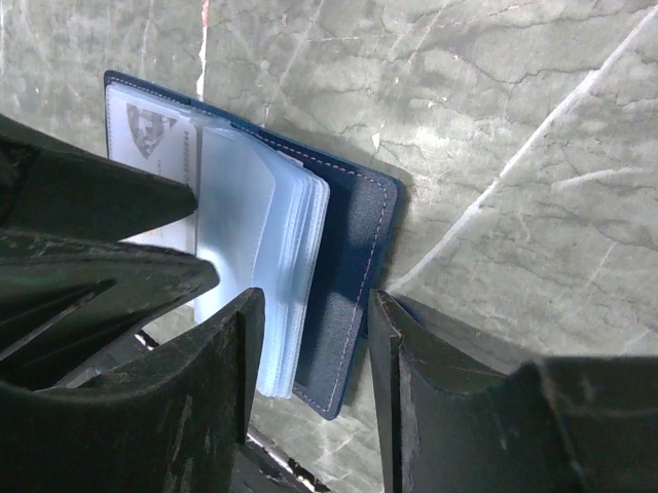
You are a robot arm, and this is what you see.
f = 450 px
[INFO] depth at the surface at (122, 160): 21.3 centimetres
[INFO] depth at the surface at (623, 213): 10.6 centimetres
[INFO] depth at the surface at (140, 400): 5.8 centimetres
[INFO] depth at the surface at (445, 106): 12.5 centimetres
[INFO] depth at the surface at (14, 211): 16.0 centimetres
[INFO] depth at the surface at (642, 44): 9.5 centimetres
